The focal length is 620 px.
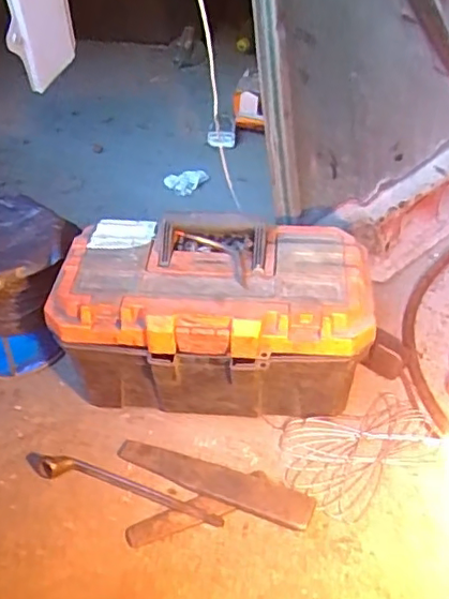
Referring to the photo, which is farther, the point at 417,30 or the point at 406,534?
the point at 417,30

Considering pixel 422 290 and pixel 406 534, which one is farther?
pixel 422 290

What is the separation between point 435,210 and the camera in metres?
1.11

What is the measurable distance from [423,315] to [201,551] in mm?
521

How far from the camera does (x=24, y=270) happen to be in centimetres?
78.3

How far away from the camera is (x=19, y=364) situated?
891 millimetres

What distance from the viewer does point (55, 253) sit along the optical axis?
0.80 m

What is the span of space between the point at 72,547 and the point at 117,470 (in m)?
0.11

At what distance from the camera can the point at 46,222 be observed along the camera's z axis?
84.0 cm

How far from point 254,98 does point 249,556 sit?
1064 millimetres

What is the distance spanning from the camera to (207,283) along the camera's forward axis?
737mm

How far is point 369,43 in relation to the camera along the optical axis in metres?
0.88

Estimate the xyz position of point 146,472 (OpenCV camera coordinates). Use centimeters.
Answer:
(-9.9, 21.8, 77.1)

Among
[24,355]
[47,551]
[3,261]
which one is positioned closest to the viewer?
[47,551]

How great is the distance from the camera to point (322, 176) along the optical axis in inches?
35.59

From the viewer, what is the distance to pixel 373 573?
2.228 ft

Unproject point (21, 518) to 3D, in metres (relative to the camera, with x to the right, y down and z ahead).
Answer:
(-0.246, 0.265, 0.738)

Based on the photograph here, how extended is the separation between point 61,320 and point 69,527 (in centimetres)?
24.6

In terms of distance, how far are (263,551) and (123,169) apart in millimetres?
906

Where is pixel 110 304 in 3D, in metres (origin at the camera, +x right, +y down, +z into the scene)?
(-0.132, 0.006, 0.715)

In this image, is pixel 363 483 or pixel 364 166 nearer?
pixel 363 483

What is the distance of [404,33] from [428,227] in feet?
1.08

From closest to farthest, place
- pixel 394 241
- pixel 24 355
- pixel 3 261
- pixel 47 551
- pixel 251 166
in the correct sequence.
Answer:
pixel 47 551, pixel 3 261, pixel 24 355, pixel 394 241, pixel 251 166
